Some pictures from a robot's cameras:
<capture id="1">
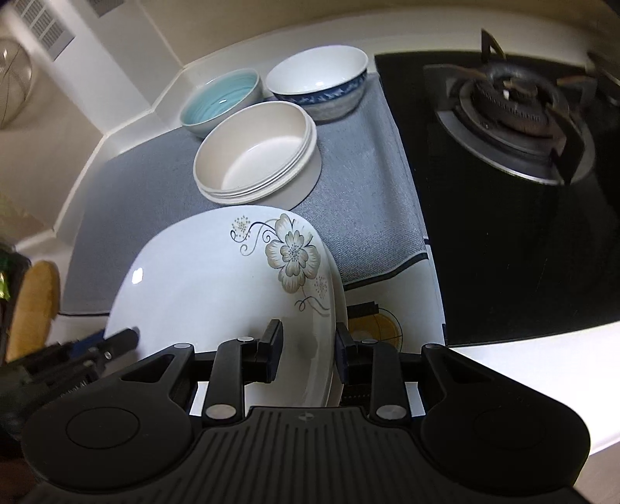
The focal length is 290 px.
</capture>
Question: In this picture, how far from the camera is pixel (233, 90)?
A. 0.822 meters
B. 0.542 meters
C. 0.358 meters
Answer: C. 0.358 meters

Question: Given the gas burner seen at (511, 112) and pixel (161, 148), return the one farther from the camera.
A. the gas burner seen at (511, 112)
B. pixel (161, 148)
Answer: B. pixel (161, 148)

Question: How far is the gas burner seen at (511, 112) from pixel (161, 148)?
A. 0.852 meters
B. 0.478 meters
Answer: B. 0.478 meters

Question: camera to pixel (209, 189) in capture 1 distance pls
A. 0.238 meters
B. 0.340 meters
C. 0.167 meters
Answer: A. 0.238 meters

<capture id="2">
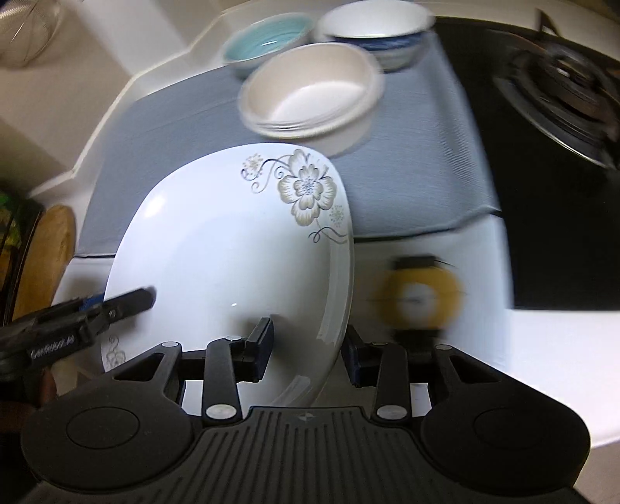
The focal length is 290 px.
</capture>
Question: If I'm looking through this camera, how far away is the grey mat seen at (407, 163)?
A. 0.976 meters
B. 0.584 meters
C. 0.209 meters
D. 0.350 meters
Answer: C. 0.209 meters

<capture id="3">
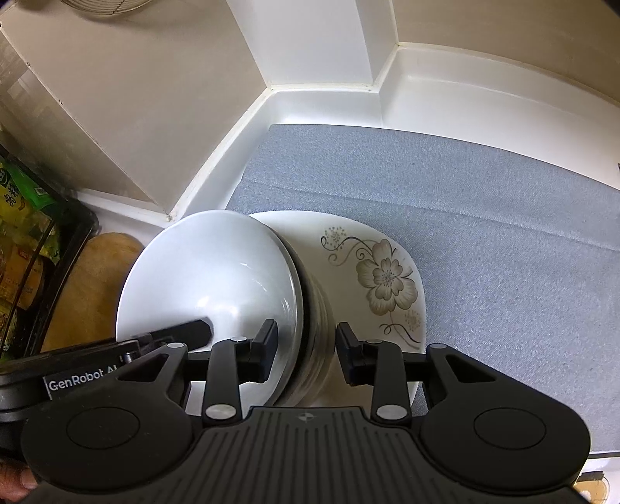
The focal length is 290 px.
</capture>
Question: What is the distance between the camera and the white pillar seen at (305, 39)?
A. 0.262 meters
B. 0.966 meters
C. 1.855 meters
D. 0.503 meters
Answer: A. 0.262 meters

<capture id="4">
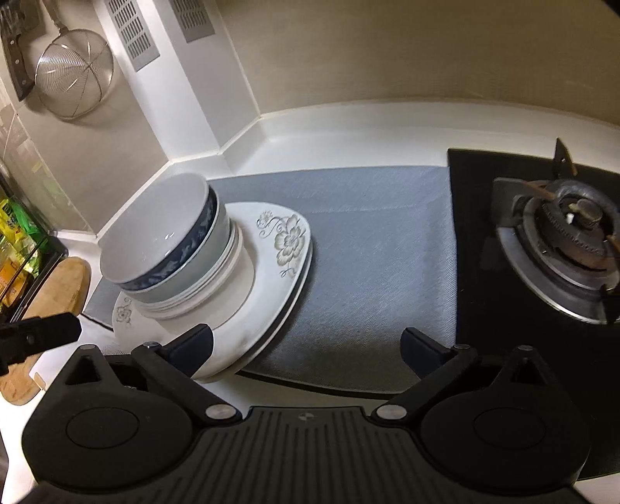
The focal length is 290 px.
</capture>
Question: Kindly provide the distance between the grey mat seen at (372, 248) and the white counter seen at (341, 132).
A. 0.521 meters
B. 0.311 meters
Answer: B. 0.311 meters

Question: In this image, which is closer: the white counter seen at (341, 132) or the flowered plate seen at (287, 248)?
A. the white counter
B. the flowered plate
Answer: B. the flowered plate

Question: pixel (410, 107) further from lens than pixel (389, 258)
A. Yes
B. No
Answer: A. Yes

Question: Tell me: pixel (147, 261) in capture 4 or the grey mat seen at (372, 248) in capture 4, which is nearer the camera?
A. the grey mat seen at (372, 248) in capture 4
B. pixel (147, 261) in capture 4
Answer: B. pixel (147, 261) in capture 4

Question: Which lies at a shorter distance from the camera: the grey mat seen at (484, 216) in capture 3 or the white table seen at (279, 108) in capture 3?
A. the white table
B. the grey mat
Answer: B. the grey mat

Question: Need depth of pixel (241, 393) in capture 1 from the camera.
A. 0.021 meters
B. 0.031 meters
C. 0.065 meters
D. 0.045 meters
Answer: C. 0.065 meters

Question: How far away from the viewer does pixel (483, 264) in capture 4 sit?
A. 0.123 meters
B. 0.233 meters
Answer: B. 0.233 meters

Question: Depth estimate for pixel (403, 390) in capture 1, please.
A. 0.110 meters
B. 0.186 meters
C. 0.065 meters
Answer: C. 0.065 meters

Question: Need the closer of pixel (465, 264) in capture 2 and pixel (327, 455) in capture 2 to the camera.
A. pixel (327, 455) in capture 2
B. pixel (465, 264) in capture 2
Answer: A. pixel (327, 455) in capture 2

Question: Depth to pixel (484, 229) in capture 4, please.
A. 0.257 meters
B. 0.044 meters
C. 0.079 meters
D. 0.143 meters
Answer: A. 0.257 meters

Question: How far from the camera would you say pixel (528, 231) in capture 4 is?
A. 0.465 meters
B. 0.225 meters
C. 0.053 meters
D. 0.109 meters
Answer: B. 0.225 meters

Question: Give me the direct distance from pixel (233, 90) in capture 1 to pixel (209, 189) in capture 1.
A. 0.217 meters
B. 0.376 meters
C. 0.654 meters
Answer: A. 0.217 meters

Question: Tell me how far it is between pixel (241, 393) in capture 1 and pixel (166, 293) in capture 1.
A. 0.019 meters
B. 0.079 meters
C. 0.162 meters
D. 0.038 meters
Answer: C. 0.162 meters

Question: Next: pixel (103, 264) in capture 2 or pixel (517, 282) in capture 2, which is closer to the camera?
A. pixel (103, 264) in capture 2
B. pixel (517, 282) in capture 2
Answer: B. pixel (517, 282) in capture 2

